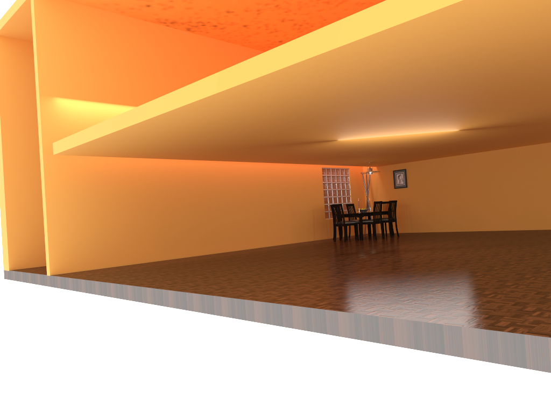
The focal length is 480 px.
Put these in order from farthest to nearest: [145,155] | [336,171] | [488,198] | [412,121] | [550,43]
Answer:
[336,171] > [488,198] > [145,155] > [412,121] > [550,43]

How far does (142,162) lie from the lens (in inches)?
320

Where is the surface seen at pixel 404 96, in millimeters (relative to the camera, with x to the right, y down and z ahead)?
(1243, -1057, 4585)

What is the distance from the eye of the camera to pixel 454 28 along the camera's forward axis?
9.44 feet

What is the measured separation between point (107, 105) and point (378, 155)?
514cm

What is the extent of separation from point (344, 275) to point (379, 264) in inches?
36.4

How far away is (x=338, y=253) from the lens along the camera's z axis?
7.45 meters

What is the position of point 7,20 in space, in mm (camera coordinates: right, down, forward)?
(-4486, -3118, 7981)

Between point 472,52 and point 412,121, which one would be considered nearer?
point 472,52

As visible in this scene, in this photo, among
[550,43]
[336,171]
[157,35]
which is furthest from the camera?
[336,171]

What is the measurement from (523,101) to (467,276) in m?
2.26

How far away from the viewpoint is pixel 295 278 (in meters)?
4.85

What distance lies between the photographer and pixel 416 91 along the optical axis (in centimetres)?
442

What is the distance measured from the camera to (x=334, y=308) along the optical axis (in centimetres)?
325

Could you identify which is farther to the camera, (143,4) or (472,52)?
(143,4)

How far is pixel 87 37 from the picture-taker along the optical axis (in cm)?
759

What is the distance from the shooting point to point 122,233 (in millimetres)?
7800

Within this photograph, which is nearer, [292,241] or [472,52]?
[472,52]

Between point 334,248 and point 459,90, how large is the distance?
175 inches

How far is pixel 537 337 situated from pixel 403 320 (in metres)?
0.72

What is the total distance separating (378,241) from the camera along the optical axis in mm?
9340

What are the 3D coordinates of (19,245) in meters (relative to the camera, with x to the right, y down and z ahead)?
(-4.60, 0.70, 8.56)

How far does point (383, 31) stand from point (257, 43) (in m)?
7.36
